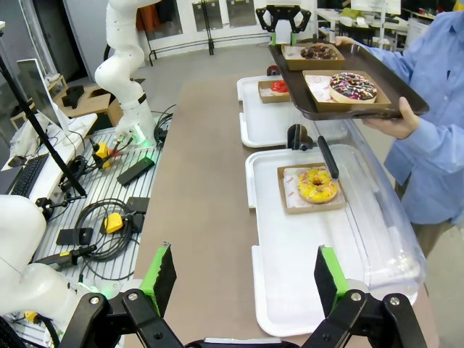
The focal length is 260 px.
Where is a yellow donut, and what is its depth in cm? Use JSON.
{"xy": [316, 186], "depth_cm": 57.2}
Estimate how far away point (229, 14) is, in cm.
360.7
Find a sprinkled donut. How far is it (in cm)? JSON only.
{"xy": [351, 88], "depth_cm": 45.4}
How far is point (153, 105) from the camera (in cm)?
275.4
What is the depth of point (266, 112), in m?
0.856
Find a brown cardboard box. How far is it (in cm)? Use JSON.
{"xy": [337, 203], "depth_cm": 55.1}
